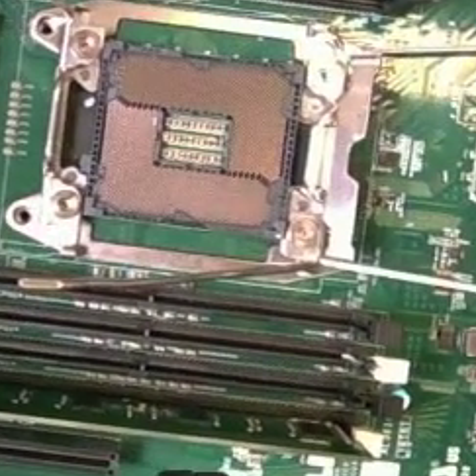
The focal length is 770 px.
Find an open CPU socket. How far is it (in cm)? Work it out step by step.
Position in the image: (185, 132)
Opposite edges: (49, 123), (347, 159)
Apparent span = √((347 - 49)² + (159 - 123)²) = 300 px
Real span ≈ 8.5 cm
Depth = focal length × real span / apparent span = 770 × 8.5 / 300 = 21.8 cm
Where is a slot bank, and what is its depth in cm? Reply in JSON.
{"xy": [118, 316], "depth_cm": 22.8}
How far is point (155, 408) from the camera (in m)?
0.217
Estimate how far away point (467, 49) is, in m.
0.225
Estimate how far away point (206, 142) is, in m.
0.227
